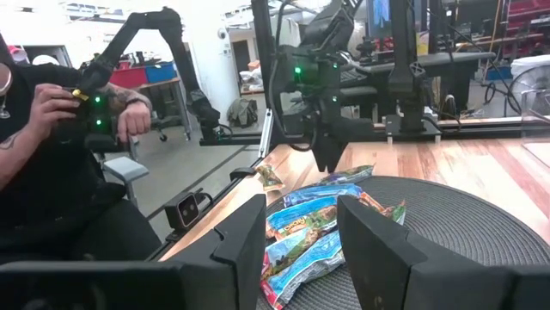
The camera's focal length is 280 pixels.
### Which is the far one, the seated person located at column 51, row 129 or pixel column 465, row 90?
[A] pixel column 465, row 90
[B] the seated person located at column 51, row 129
A

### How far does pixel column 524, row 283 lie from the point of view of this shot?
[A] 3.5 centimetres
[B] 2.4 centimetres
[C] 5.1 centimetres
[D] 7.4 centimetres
A

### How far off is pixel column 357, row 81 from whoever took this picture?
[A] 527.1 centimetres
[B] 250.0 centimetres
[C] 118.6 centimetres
C

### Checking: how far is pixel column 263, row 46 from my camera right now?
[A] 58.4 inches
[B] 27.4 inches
B

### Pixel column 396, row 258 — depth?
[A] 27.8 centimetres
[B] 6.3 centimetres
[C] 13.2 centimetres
B

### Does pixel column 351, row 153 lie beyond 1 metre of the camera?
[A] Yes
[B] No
B

